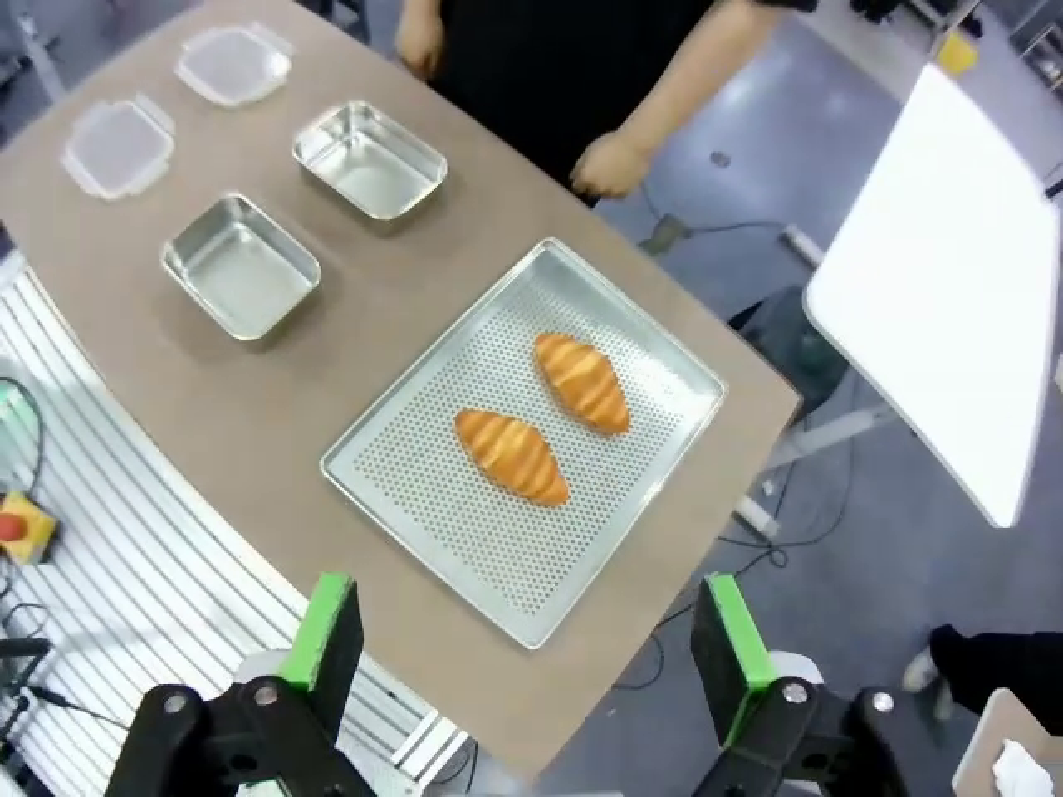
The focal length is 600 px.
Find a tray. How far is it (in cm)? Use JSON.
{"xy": [548, 557], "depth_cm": 64.6}
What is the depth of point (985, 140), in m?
1.195
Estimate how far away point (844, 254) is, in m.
0.888
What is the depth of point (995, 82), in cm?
227.4
